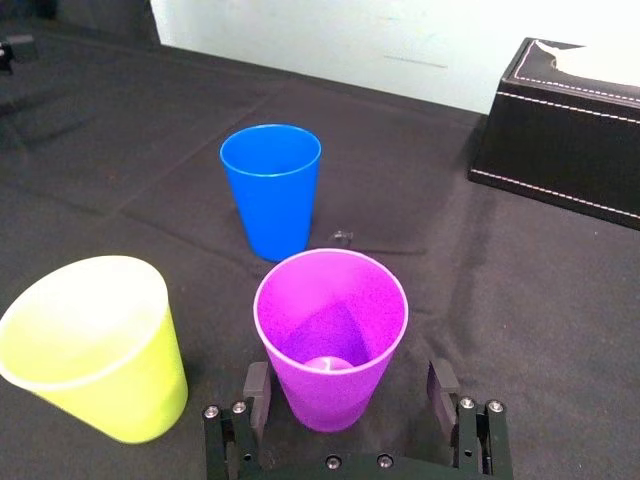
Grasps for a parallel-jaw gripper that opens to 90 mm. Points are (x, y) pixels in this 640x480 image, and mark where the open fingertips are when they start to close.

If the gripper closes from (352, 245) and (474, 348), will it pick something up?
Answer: No

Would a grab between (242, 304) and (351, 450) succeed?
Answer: Yes

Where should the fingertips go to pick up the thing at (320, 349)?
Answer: [[238, 336], [420, 345]]

